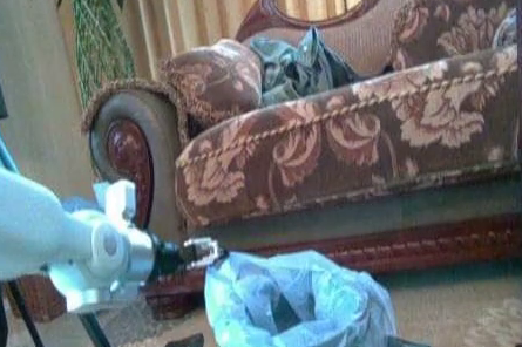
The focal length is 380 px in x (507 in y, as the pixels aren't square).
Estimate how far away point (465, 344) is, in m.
0.87
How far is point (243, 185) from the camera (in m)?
1.07
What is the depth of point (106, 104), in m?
1.21
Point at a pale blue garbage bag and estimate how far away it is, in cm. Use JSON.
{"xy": [287, 299], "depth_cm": 64.0}
